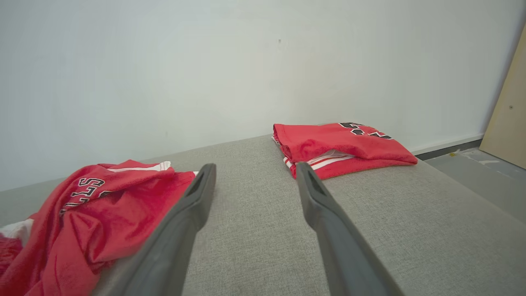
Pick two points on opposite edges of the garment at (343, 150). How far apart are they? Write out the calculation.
True size ≈ 20.8 cm
Opposite edges: (282, 152), (406, 149)
Size in pixels = √((406 - 282)² + (152 - 149)²) = 124 px
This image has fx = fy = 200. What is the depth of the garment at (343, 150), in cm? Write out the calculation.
Distance = focal length × true size / size in pixels = 200 × 20.8 / 124 = 33.5 cm
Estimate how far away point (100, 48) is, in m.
0.493
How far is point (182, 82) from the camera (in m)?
0.562
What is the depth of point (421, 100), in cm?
73.5
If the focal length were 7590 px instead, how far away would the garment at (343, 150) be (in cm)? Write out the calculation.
Distance = focal length × true size / size in pixels = 7590 × 20.8 / 124 = 1273.2 cm
